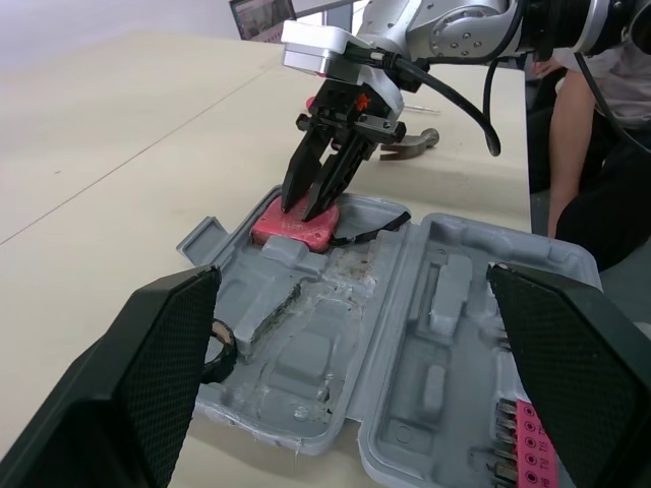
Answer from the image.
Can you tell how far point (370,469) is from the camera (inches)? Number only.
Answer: 6.9
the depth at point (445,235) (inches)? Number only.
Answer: 11.7
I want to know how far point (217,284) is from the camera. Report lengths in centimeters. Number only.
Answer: 10.0
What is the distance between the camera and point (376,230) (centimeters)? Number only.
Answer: 30.9
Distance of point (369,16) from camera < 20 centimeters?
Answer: no
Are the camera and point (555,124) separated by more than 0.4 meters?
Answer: yes
